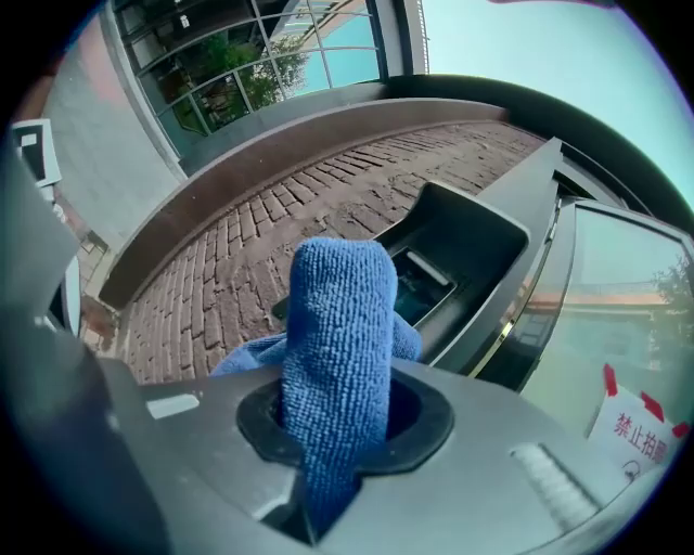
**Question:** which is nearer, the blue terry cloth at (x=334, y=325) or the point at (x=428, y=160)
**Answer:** the blue terry cloth at (x=334, y=325)

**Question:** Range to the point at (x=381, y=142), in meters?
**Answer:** 0.838 m

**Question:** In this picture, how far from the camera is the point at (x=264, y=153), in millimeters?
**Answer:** 660 mm

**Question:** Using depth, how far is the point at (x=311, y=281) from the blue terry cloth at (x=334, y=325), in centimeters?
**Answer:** 2.0 cm

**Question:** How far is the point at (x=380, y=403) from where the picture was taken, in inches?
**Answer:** 1.9 in

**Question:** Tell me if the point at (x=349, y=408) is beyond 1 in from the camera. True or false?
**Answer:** true

